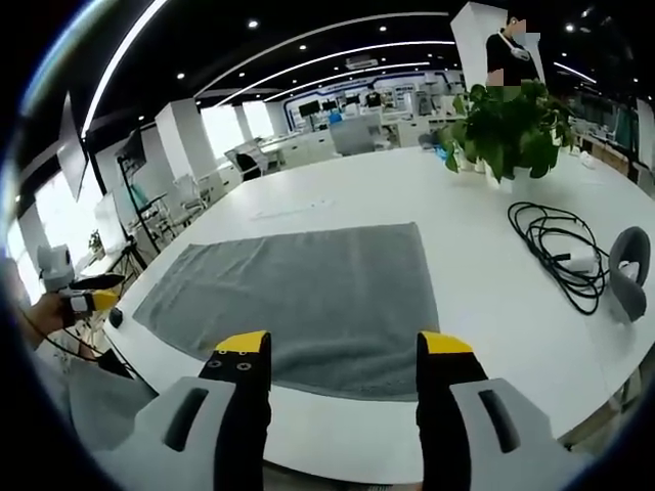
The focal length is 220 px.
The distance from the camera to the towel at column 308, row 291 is 0.34 m.
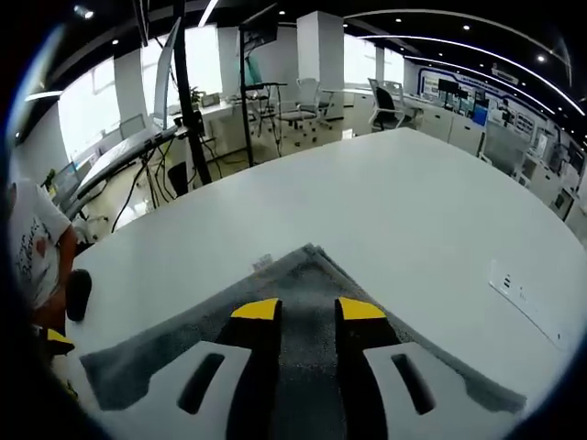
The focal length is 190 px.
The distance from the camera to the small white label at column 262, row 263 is 0.20 m.
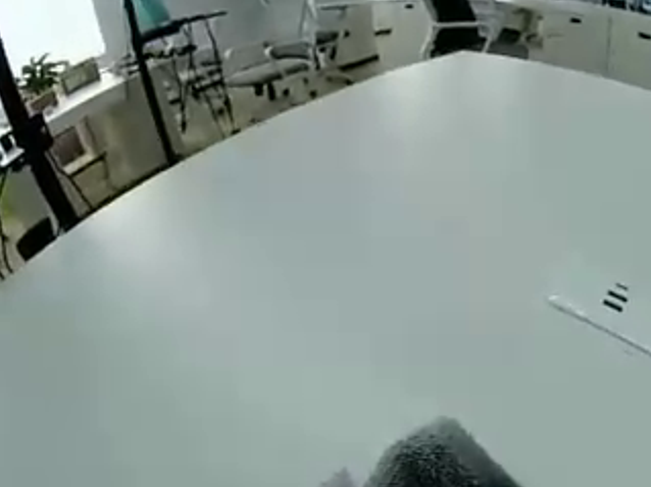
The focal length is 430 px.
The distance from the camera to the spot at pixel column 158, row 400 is 0.22 m.
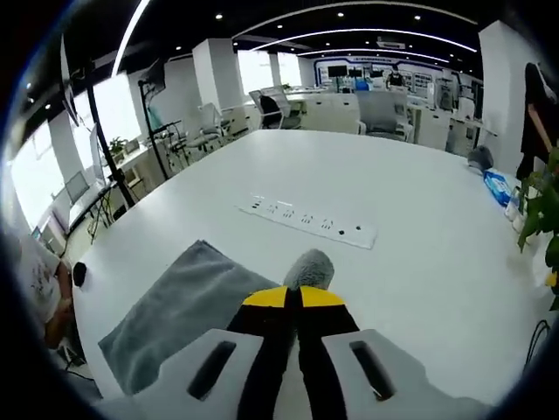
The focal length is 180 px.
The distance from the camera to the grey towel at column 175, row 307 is 0.22 m.
